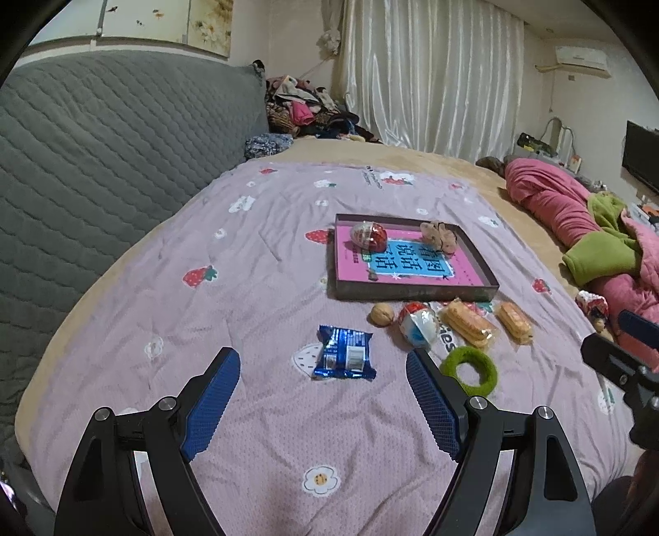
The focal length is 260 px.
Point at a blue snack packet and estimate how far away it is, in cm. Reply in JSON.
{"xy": [345, 358], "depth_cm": 28.6}
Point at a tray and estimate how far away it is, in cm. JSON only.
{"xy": [412, 294], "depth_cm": 39.9}
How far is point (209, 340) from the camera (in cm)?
30.9
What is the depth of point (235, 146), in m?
1.048
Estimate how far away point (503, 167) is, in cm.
132.1
